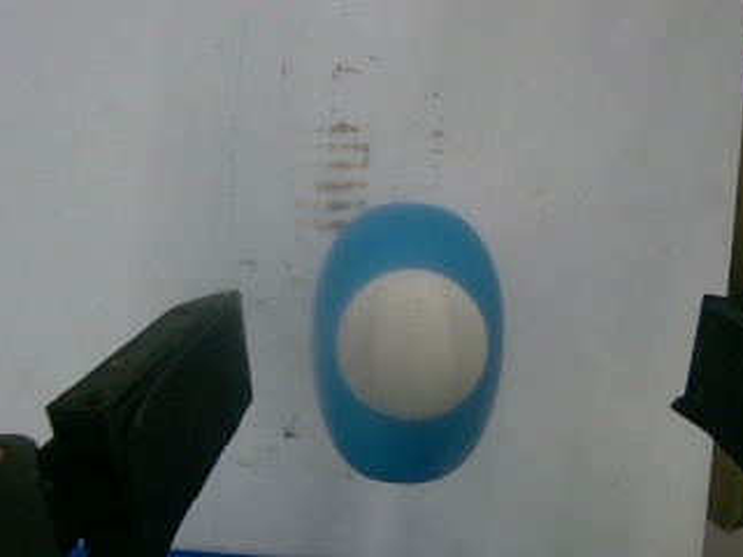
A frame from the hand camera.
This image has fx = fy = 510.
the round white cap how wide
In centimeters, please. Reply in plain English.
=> The round white cap measures 3 cm across.
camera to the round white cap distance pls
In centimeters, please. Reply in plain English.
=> In this image, the depth of the round white cap is roughly 10 cm.
